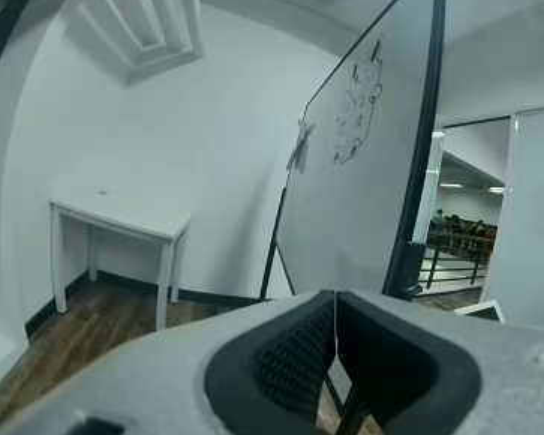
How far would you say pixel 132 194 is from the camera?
183.4 cm

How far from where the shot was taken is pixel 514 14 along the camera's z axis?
0.907 meters

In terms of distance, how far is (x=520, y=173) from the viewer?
125.8 centimetres

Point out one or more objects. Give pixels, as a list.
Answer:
- whiteboard [373, 177]

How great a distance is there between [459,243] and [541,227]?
92.11 inches

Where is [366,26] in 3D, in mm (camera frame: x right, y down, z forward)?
(948, -2156, 1845)

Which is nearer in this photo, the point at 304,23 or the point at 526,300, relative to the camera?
the point at 526,300

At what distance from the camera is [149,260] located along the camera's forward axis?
1.969 metres

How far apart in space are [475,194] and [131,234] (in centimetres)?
477.3

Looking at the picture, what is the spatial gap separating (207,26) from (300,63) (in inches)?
36.51

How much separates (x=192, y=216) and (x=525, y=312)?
301.5 cm

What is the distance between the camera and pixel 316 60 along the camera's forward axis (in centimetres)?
184.5

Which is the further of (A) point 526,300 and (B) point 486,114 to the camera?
(B) point 486,114

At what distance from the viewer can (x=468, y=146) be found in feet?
7.811

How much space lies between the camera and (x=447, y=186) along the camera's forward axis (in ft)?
9.622

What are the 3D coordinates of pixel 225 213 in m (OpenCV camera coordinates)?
(-0.395, -0.028, 1.983)

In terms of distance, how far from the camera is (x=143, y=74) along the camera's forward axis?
1.659m
